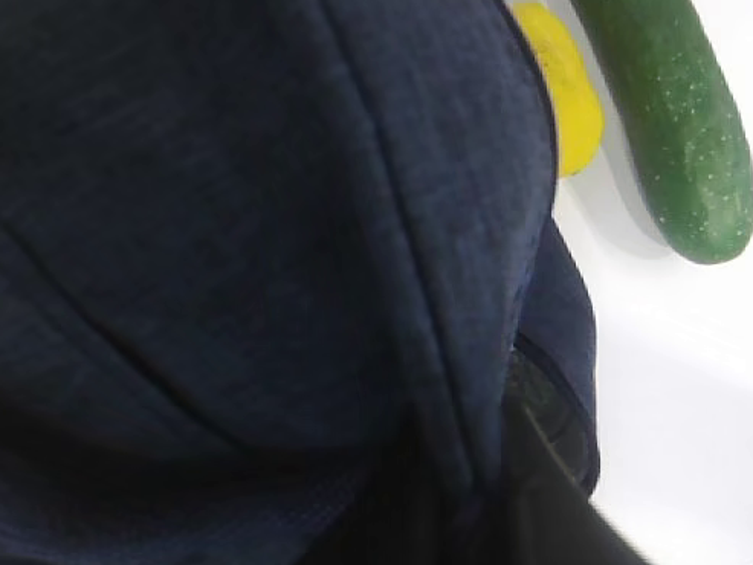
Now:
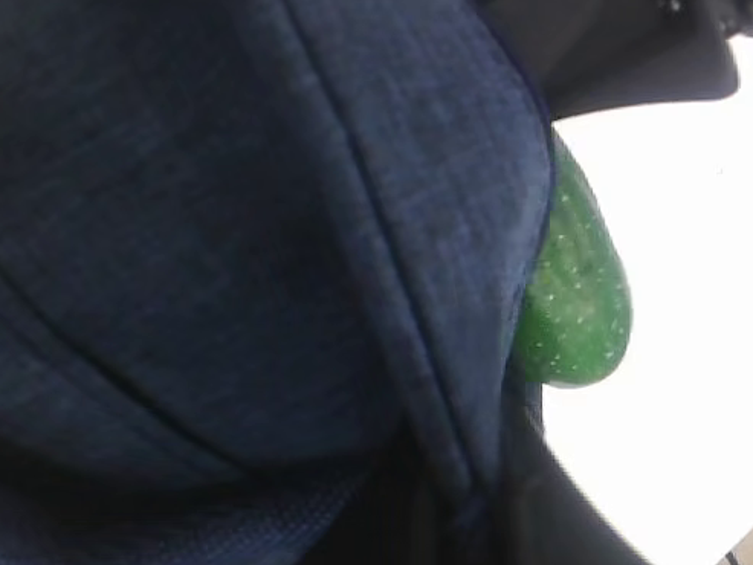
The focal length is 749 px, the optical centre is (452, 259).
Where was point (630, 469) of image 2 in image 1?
[708, 426]
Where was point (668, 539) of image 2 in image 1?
[750, 496]
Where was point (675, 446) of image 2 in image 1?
out of view
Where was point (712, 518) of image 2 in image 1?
out of view
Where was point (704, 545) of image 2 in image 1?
out of view
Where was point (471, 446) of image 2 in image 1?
on the gripper
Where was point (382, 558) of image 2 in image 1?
on the gripper
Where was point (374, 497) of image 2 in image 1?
on the gripper
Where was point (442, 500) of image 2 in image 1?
on the gripper
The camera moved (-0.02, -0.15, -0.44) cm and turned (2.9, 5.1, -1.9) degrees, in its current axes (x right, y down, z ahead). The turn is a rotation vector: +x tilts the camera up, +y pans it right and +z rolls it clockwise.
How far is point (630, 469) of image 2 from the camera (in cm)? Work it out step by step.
Same point in image 1: (708, 426)
Lens distortion: small
Without the rotation = (708, 426) rotated by (-2.9, -5.1, 1.9) degrees = (632, 469)
Shift in x = 632 - 630 = 2 px, too small to triangulate
Depth: about 34.5 cm
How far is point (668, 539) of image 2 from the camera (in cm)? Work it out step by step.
Same point in image 1: (750, 496)
Lens distortion: small
Without the rotation = (750, 496) rotated by (-2.9, -5.1, 1.9) degrees = (671, 539)
Shift in x = 671 - 668 = 3 px, too small to triangulate
Depth: about 35.2 cm
